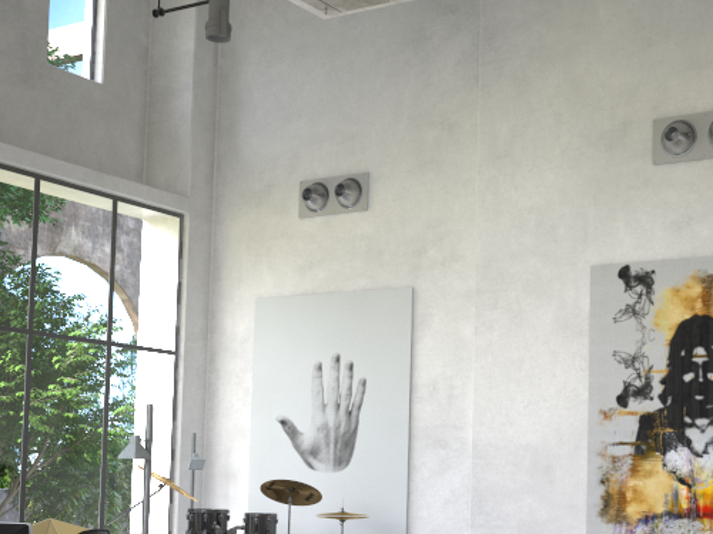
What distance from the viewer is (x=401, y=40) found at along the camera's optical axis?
1511 centimetres

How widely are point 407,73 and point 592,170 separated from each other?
3077 mm

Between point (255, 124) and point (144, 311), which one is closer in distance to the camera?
point (255, 124)

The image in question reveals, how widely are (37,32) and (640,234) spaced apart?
760 cm

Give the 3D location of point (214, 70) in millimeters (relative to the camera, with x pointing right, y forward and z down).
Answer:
(-1808, 16716, -2509)

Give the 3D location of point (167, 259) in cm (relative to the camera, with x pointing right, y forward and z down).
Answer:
(-555, 3781, -17)

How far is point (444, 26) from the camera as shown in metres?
14.8

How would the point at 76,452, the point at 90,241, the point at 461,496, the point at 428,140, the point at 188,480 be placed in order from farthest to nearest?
the point at 90,241, the point at 76,452, the point at 188,480, the point at 428,140, the point at 461,496

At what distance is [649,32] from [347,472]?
5946 millimetres

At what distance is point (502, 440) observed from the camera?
1293 cm

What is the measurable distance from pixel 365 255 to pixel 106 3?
4.72 meters

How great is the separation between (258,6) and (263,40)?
471 mm

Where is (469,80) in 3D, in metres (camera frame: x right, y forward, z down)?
(1.30, 14.45, -2.10)

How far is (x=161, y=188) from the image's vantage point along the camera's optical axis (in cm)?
1643

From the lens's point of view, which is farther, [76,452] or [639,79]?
[76,452]

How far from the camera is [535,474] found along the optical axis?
12644 mm

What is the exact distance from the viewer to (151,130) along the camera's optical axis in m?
16.7

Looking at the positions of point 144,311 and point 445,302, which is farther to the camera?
point 144,311

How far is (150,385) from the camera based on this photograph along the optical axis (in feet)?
120

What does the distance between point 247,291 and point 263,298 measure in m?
0.28

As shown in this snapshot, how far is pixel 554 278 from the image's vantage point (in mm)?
12894

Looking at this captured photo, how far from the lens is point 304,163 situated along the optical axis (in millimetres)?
15695

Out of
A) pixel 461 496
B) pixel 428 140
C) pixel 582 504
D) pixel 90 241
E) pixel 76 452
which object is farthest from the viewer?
pixel 90 241
